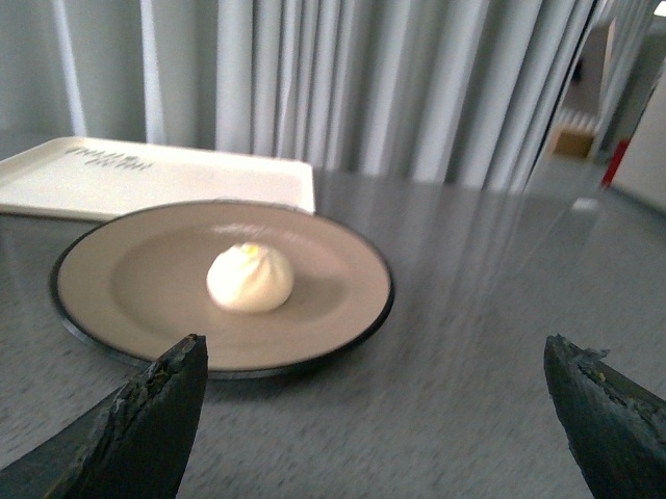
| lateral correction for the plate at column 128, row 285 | left |
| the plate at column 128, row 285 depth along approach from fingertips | 0.156 meters |
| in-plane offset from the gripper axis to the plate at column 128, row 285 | 0.148 meters to the left; 0.089 meters down |
